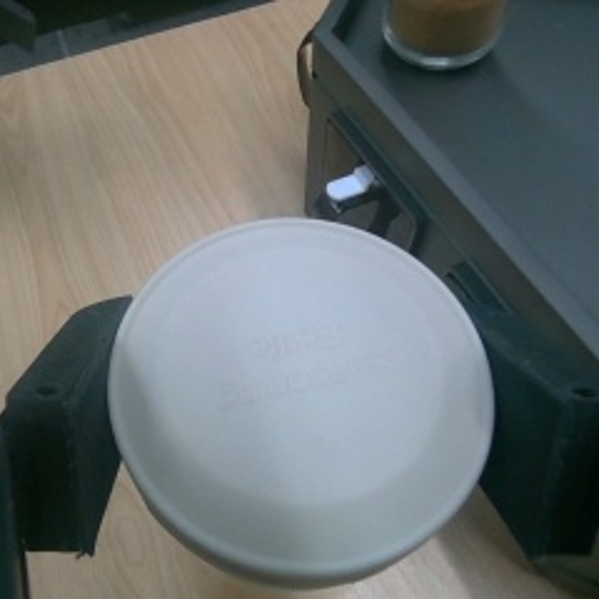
Q: Listing them left to right as the camera sees them, which should I name first, the lid or the brown jar?
A: the lid
Q: Starting your eye at the lid in the image and moving it to the brown jar, does your gaze move left or right?
A: right
Q: Which fits the blank to make this true, closer to or farther from: 'the brown jar is ___ the camera than the lid'?
A: farther from
Q: Starting a slow upward pan at the bottom of the picture, which would a viewer see before the other: the lid or the brown jar?
A: the lid
